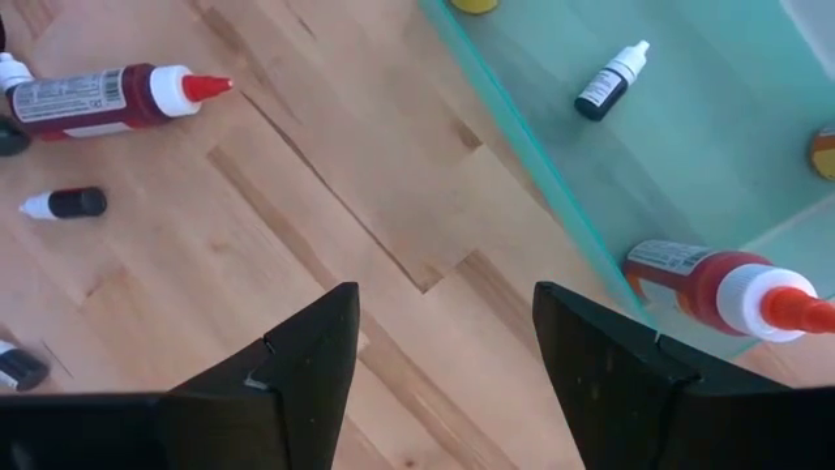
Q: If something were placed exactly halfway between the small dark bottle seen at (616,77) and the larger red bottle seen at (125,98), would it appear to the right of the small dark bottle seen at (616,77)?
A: no
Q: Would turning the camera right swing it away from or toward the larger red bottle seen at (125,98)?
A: away from
